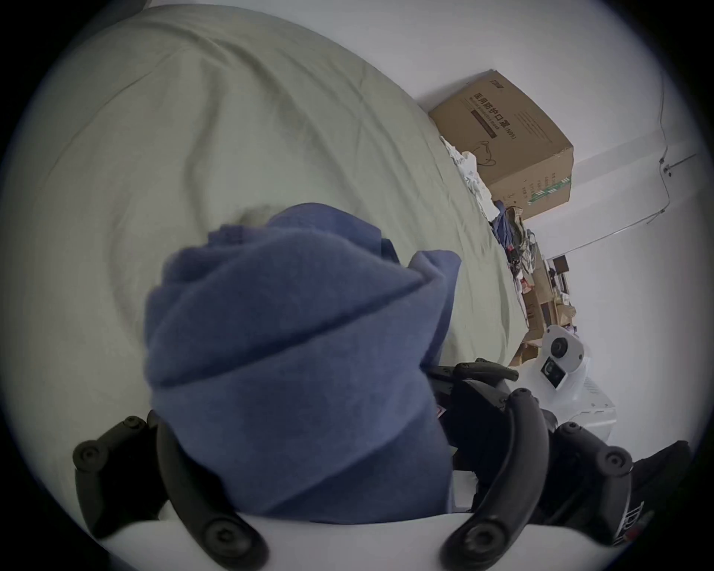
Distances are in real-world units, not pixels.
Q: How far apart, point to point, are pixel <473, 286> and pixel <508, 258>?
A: About 0.756 m, straight-line.
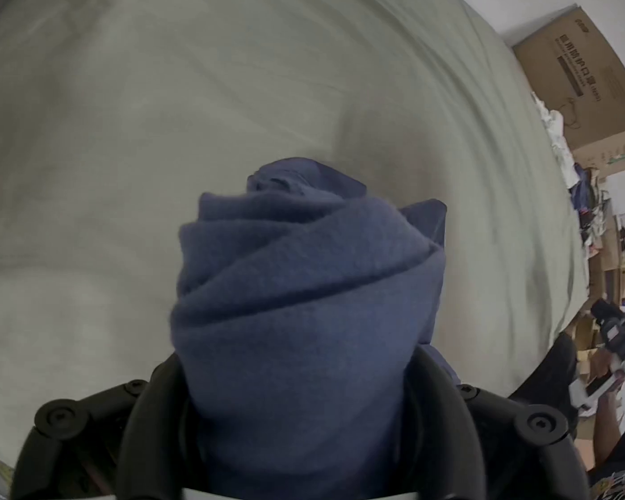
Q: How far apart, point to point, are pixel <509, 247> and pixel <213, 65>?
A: About 0.419 m, straight-line.
